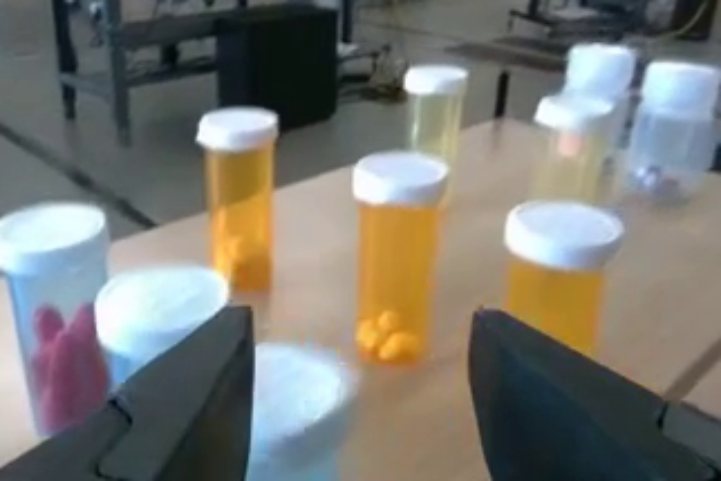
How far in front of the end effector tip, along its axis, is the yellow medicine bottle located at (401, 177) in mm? 101mm.
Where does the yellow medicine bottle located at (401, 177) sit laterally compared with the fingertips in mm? Right: 16mm.
